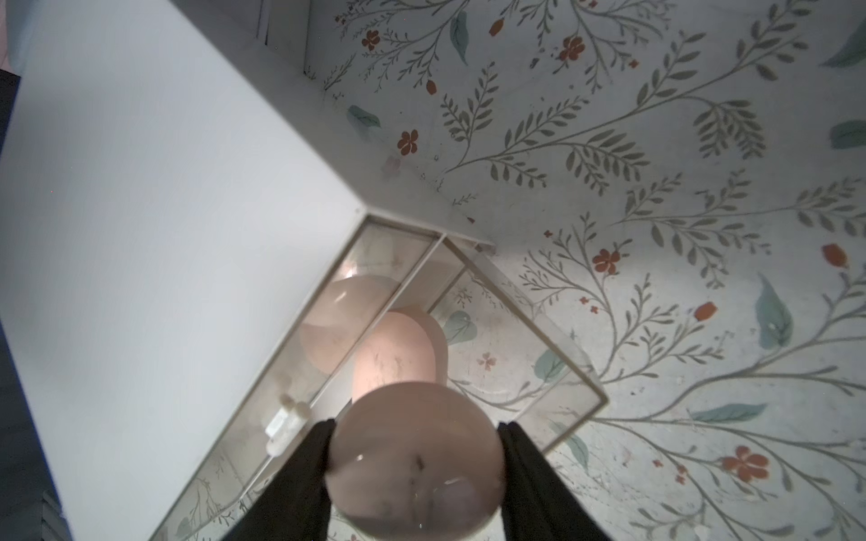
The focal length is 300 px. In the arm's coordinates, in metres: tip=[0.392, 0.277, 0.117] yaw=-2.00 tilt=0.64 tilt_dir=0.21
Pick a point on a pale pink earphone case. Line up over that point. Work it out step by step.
Pale pink earphone case: at (415, 464)
Spot straight below the gripper: (421, 438)
Offset right in the image ≈ 0.007 m
Offset up in the image ≈ 0.006 m (as if seen from straight overhead; perspective puts the point's pixel below the landing spot)
Image right, in the arm's axes = (cos(yaw), sin(yaw)) = (cos(-2.00), sin(-2.00)) = (-0.416, -0.909)
Image up, in the arm's axes = (-sin(yaw), cos(yaw)) = (0.909, -0.416)
Move = offset right * image right + offset up * image up = 0.007 * (-0.416, -0.909) + 0.006 * (0.909, -0.416) = (0.003, -0.009) m
New position = tip + move = (0.392, 0.277) + (0.003, -0.009) = (0.395, 0.268) m
Length of the move = sqrt(0.003^2 + (-0.009)^2) = 0.009 m
Already lined up (within 0.02 m)? 0.009 < 0.02, so yes
